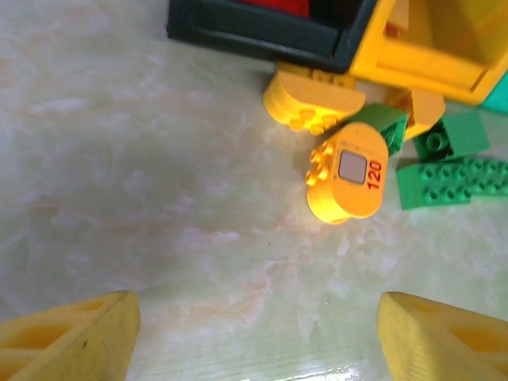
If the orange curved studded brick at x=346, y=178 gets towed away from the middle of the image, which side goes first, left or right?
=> Right.
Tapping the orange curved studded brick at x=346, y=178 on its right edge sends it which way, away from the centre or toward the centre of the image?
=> Toward the centre.
